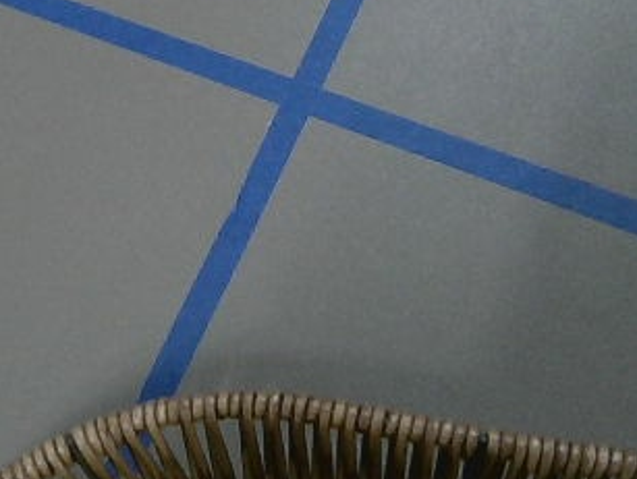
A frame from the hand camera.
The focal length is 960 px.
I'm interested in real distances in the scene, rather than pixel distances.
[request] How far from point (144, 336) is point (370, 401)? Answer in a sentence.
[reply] The estimated distance from point (144, 336) to point (370, 401) is 7.1 cm.
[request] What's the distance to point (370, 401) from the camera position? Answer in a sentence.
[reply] Point (370, 401) sits 28.5 cm from the camera.
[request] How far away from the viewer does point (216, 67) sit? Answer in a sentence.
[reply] In camera coordinates, point (216, 67) has a depth of 31.5 cm.
